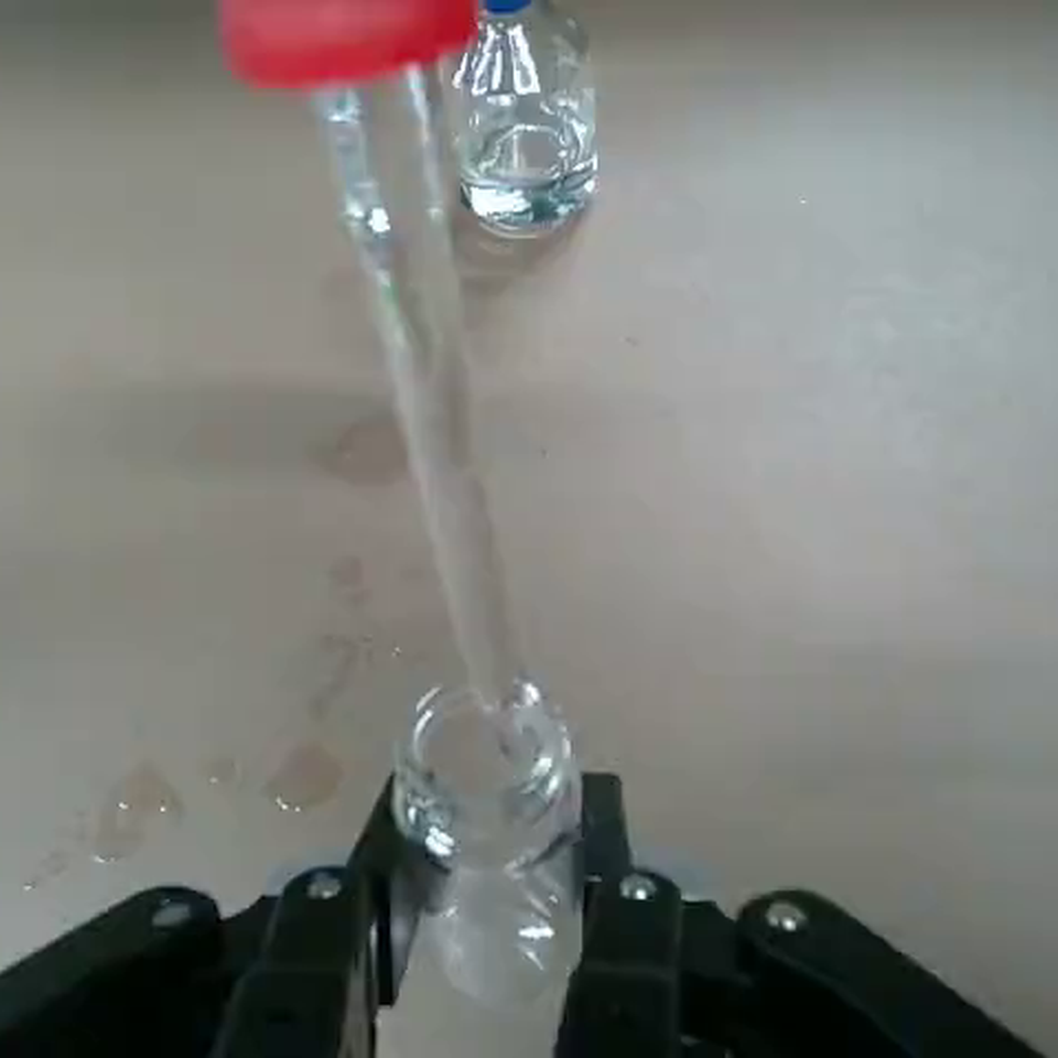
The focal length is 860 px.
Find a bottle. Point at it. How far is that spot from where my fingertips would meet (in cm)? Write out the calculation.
Where the fingertips would meet: pixel (507, 818), depth ≈ 15.6 cm
Bottle: pixel (521, 87), depth ≈ 30.6 cm
Ahead = object depth − fingertip depth = 30.6 − 15.6 = 15.0 cm
Right of the fingertips ≈ -0.3 cm
Down from the fingertips ≈ -21.4 cm
Total distance = √(ahead² + right² + down²) = √(15.0² + (-0.3)² + (-21.4)²) = 26.1 cm
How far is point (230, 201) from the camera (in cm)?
37.8
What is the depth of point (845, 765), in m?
0.258
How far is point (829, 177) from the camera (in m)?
0.353
